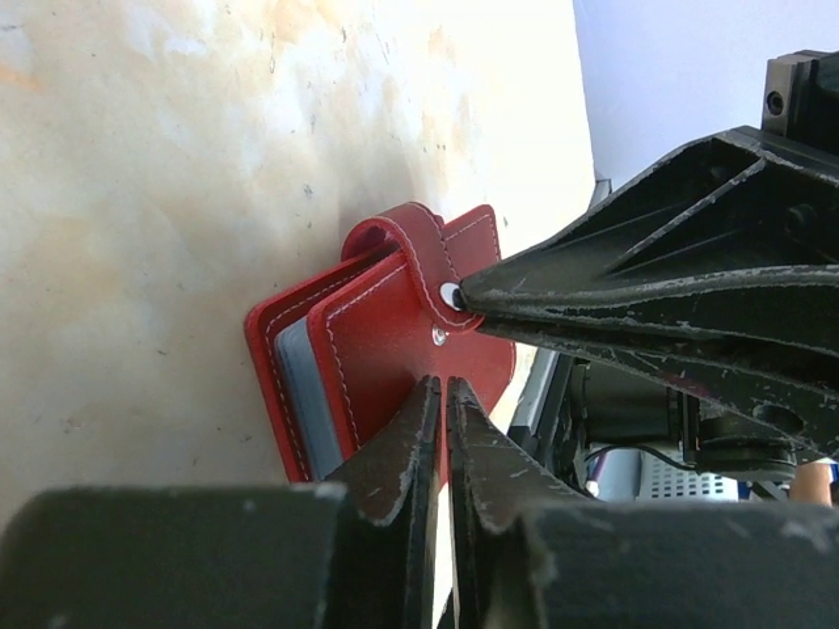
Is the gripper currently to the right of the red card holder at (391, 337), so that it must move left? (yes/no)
yes

